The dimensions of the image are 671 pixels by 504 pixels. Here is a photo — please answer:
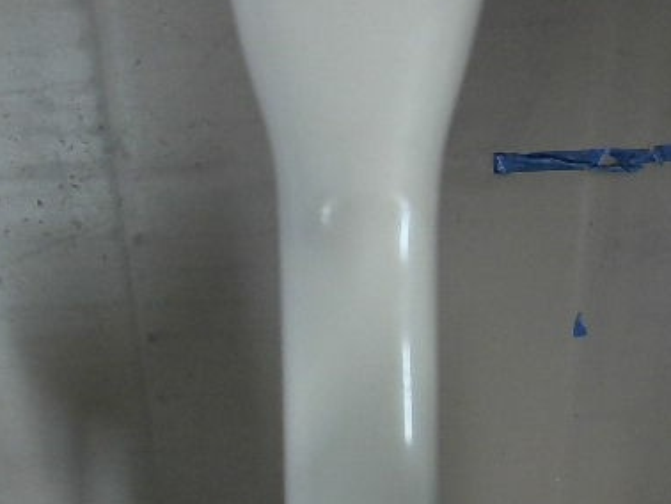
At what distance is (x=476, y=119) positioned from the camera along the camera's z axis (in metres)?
0.423

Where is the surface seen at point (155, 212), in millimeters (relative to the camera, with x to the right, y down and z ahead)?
(-98, -22, 441)

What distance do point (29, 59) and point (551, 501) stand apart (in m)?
0.392

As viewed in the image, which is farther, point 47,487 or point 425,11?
point 47,487

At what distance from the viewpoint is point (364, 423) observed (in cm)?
13.0

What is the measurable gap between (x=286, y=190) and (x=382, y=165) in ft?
0.053

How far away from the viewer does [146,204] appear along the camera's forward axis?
440mm

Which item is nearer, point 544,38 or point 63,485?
point 544,38

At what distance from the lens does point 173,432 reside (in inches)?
19.30

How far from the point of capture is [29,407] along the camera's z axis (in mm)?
485

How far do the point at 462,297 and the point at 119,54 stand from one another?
0.223m

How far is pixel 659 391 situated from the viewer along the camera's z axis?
478 mm

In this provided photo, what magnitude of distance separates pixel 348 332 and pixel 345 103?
3.6cm

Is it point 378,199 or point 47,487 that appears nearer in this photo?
point 378,199

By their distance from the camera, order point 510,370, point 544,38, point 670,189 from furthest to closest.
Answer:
point 510,370 > point 670,189 > point 544,38

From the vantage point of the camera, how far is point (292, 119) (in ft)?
0.432

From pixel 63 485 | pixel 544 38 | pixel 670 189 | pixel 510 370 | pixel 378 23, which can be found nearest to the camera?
pixel 378 23

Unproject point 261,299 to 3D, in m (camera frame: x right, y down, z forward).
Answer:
(-0.041, 0.026, 0.459)

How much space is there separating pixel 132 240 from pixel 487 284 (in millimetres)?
197

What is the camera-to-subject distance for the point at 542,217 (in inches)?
17.37

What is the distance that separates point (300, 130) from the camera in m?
0.132

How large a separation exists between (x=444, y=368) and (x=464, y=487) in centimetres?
8.3

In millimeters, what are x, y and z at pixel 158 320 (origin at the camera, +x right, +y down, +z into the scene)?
(-101, 39, 464)
